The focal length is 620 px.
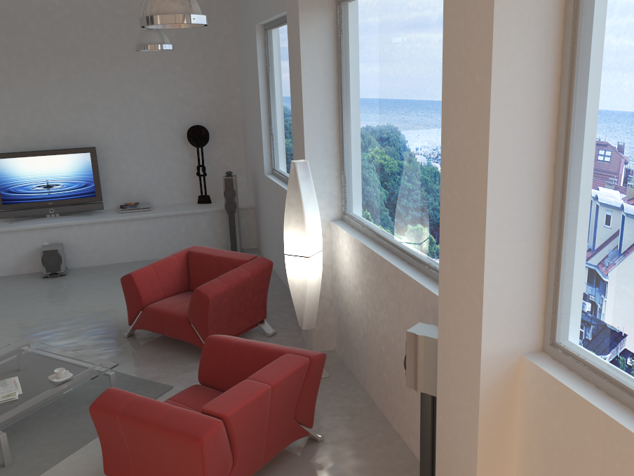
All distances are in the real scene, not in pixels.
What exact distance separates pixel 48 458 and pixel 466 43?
12.0 ft

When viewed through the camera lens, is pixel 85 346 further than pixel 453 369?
Yes

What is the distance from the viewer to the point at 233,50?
892 centimetres

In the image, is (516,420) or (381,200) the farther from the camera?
(381,200)

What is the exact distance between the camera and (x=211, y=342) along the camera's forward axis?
428cm

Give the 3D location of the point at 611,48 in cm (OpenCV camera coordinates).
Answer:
(104, -67, 222)

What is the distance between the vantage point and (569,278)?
257cm

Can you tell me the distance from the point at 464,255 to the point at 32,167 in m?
7.23

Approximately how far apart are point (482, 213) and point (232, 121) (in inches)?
278

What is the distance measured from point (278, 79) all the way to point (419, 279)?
4.18m

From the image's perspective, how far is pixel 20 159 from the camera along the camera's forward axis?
8.25 m

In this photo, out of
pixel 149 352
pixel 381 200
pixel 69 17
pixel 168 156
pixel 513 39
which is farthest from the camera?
pixel 168 156

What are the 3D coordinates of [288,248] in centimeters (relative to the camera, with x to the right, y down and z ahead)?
(-22, 9, 488)

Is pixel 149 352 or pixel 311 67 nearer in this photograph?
pixel 311 67

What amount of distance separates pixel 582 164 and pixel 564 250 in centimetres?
37

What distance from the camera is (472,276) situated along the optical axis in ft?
8.75

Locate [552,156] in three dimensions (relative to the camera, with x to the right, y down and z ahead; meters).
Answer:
(0.95, -0.33, 2.53)

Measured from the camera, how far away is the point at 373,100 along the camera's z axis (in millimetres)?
4436

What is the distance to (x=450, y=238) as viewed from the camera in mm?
2823

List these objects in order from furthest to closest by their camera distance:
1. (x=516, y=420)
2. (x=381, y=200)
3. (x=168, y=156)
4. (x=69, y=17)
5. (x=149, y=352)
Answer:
(x=168, y=156) → (x=69, y=17) → (x=149, y=352) → (x=381, y=200) → (x=516, y=420)

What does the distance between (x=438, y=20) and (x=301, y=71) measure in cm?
176

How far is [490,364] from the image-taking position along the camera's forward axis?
2.69 meters

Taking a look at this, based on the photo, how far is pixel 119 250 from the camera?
28.0 feet
